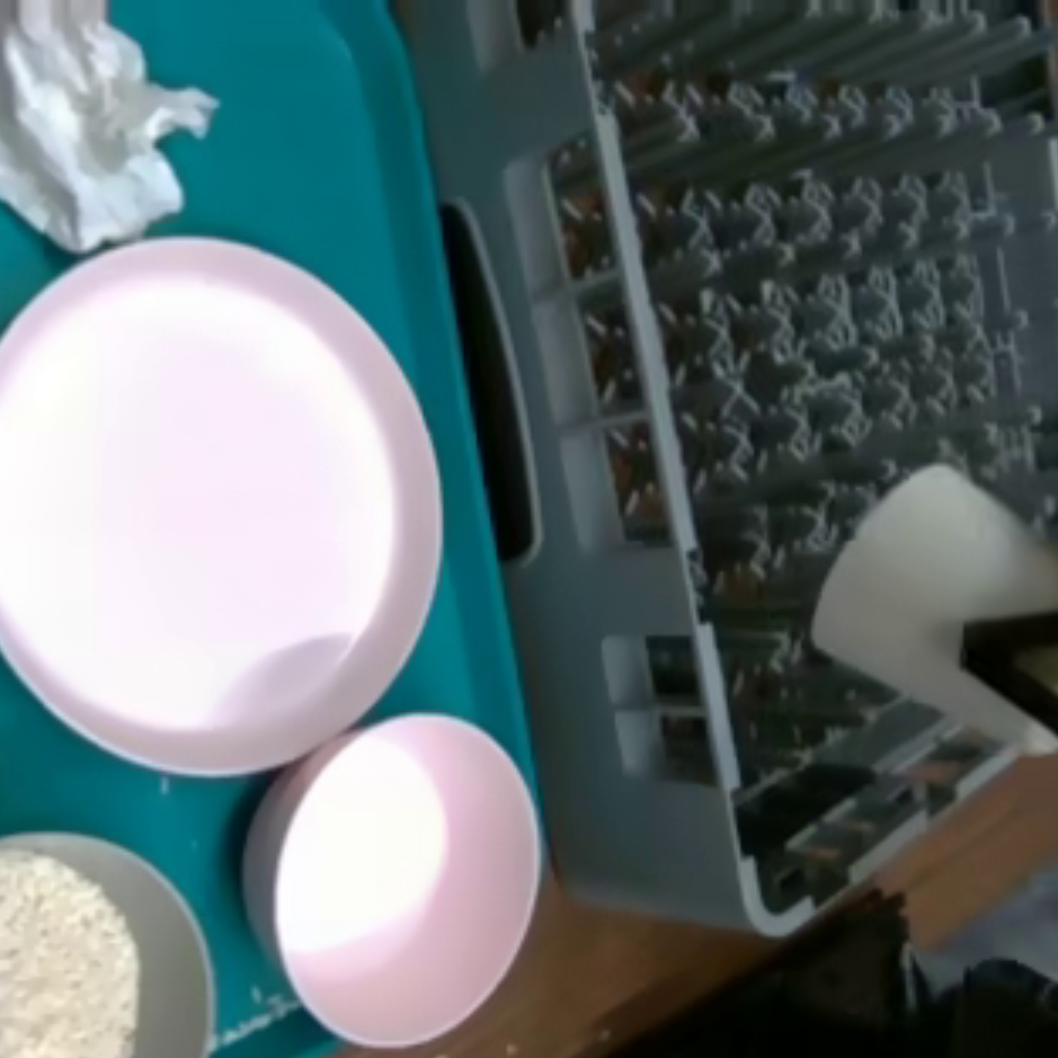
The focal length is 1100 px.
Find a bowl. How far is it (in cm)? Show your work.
Position in the image: (397, 839)
Opposite edges: (277, 957), (528, 798)
Size in the image = sqrt((528 - 277)^2 + (957 - 798)^2) = 297 px
Actual size: about 11.4 cm
Distance = focal length * actual size / size in the image = 1100 * 11.4 / 297 = 42.2 cm
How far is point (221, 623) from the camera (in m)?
0.40
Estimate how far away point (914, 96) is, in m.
0.63
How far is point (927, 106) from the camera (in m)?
0.62
